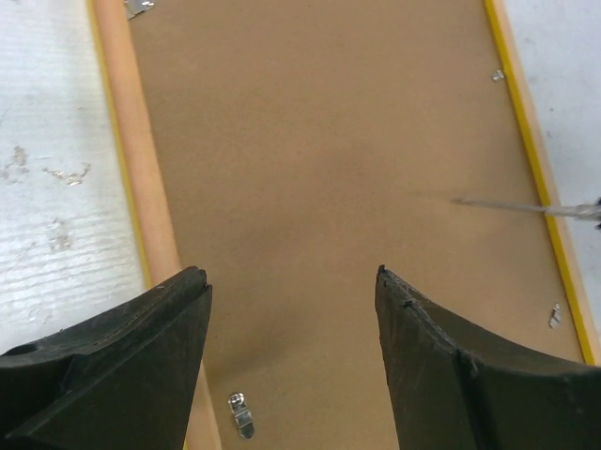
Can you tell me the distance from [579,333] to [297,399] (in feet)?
0.89

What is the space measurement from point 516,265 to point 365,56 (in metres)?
0.20

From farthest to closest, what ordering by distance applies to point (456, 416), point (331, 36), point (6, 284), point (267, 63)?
point (331, 36)
point (267, 63)
point (6, 284)
point (456, 416)

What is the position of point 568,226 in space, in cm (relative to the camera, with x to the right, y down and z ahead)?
(25.2, 0.1, 37.5)

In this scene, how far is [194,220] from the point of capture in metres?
0.21

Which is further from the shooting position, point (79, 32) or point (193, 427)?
point (79, 32)

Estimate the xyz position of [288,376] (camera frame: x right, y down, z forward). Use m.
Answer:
(-0.006, 0.082, 0.217)

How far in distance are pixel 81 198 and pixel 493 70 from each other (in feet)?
1.11

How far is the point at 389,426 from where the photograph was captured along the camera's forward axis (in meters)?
0.24

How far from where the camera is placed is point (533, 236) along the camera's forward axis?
0.34 m

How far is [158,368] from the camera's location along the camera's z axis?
9.8cm

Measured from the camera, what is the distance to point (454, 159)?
0.31m

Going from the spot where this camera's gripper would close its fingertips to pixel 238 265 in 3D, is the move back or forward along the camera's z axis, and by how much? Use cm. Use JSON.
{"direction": "forward", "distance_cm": 6.6}

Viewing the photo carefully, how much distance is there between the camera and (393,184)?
0.903 ft

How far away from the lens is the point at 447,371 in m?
0.07

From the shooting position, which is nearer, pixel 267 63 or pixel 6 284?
pixel 6 284

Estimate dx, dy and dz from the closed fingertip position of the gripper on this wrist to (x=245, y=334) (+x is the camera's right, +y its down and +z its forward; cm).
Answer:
(-2.5, 3.8, 6.1)

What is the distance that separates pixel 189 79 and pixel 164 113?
26mm

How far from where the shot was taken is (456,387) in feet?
0.22

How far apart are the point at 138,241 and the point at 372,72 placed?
19.2 cm

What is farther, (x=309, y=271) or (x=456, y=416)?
(x=309, y=271)

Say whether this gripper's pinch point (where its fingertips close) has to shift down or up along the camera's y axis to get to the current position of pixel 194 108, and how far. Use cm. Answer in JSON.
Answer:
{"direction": "up", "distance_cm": 8.2}

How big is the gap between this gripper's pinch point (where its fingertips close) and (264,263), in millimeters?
75

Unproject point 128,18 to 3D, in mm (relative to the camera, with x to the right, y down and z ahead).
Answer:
(-90, -108, 212)

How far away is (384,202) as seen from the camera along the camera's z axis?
0.27m

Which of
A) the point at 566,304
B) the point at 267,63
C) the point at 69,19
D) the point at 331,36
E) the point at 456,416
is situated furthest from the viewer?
the point at 566,304
